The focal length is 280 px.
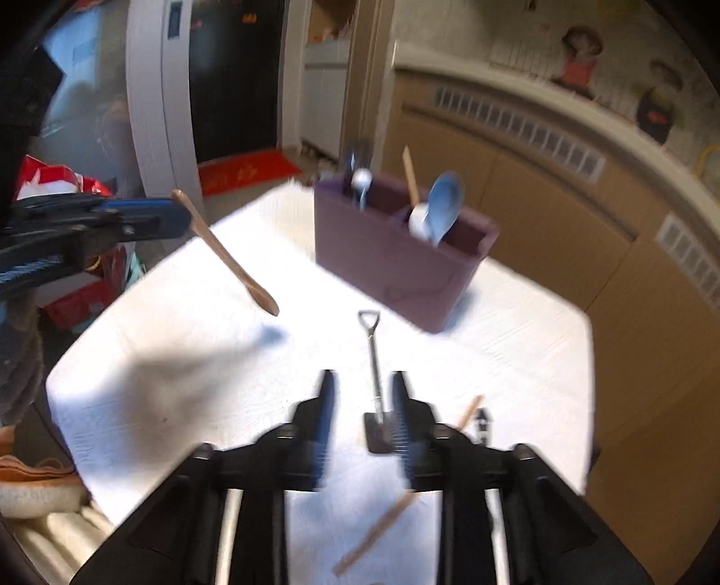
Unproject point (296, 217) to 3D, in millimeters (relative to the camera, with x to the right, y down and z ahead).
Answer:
(-102, -139, 415)

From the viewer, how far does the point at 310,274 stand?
33.3 centimetres

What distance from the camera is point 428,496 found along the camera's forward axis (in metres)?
0.181

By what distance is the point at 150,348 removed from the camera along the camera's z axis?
0.234m

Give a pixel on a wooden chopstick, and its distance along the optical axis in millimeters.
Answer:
(376, 533), 157 millimeters

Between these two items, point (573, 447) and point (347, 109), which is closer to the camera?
point (573, 447)

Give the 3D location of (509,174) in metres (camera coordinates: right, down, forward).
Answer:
(0.414, -0.365, 0.630)

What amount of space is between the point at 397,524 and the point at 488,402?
0.145 m

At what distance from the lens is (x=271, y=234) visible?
0.380 metres

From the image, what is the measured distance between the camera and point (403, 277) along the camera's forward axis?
26.7 cm

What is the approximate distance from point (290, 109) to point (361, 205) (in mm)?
2195

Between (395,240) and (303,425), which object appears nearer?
(303,425)

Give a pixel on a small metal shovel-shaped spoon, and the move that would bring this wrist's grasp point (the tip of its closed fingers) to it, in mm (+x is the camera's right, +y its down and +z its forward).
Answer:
(372,356), offset (10, 13, 138)

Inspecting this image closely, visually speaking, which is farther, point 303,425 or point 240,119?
point 240,119

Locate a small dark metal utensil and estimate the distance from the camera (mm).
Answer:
(484,423), 226 mm

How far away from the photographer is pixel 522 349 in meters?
0.287

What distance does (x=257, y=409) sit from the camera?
217 millimetres

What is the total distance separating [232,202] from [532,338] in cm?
163.7

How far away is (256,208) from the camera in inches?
16.89

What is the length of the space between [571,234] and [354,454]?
2.306ft
